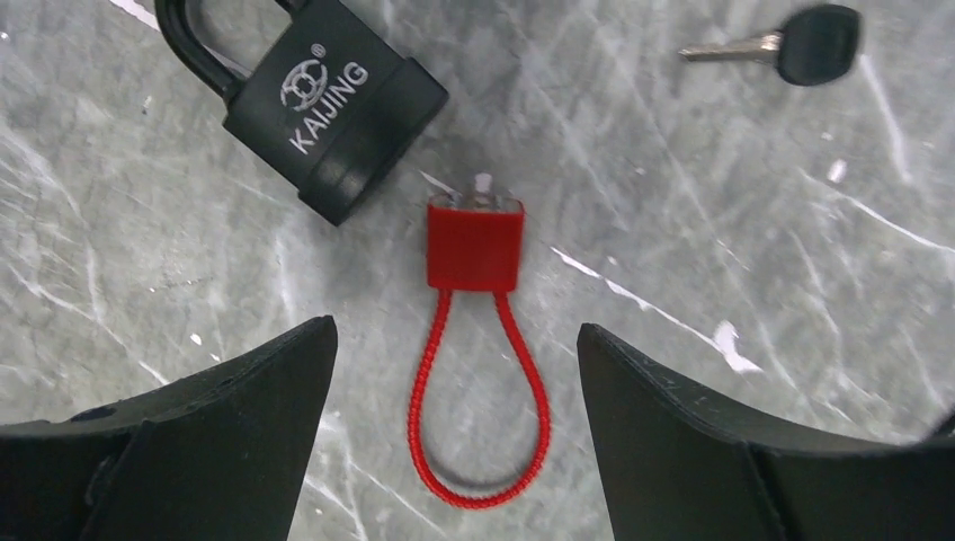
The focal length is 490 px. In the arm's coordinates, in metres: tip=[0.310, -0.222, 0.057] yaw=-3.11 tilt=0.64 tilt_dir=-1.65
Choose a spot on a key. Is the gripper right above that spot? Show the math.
Key: at (810, 50)
Where the gripper would land: (452, 290)
Offset right in the image ≈ 0.130 m
Offset up in the image ≈ 0.090 m
Image right, in the arm's axes = (cos(yaw), sin(yaw)) = (cos(-3.11), sin(-3.11)) = (-1.000, -0.032)
Image up, in the arm's axes = (-sin(yaw), cos(yaw)) = (0.032, -1.000)
Move = offset right × image right + offset up × image up = 0.130 × (-1.000, -0.032) + 0.090 × (0.032, -1.000) = (-0.127, -0.094) m
Goal = tip + move = (0.310, -0.222) + (-0.127, -0.094) = (0.183, -0.316) m
Distance to move = √((-0.127)² + (-0.094)²) = 0.158 m
Lined up (within 0.02 m)? 0.158 ≥ 0.02, so no
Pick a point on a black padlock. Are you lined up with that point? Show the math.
Black padlock: at (336, 102)
Where the gripper would land: (452, 290)
Offset right in the image ≈ -0.035 m
Offset up in the image ≈ 0.067 m
Image right, in the arm's axes = (cos(yaw), sin(yaw)) = (cos(-3.11), sin(-3.11)) = (-1.000, -0.032)
Image up, in the arm's axes = (-sin(yaw), cos(yaw)) = (0.032, -1.000)
Move = offset right × image right + offset up × image up = -0.035 × (-1.000, -0.032) + 0.067 × (0.032, -1.000) = (0.037, -0.066) m
Goal = tip + move = (0.310, -0.222) + (0.037, -0.066) = (0.347, -0.288) m
Distance to move = √(0.037² + (-0.066)²) = 0.076 m
Lined up (within 0.02 m)? 0.076 ≥ 0.02, so no
